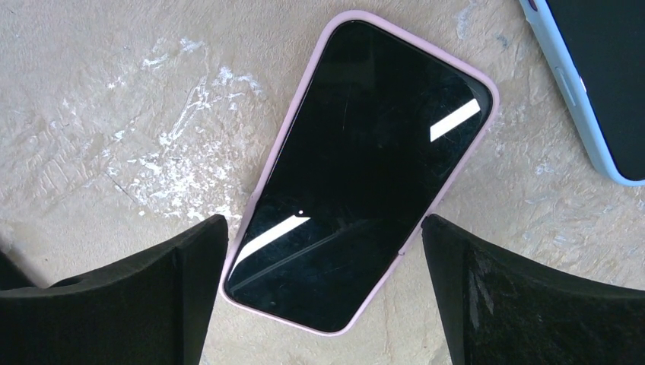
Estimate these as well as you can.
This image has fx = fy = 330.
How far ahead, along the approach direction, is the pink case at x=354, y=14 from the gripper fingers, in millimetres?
44 millimetres
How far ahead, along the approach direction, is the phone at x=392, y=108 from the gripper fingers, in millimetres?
26 millimetres
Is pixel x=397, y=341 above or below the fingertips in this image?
Below
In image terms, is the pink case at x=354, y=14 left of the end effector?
No
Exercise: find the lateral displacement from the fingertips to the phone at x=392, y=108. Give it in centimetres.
Right 2.7 centimetres
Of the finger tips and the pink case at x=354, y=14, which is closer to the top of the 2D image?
The pink case at x=354, y=14
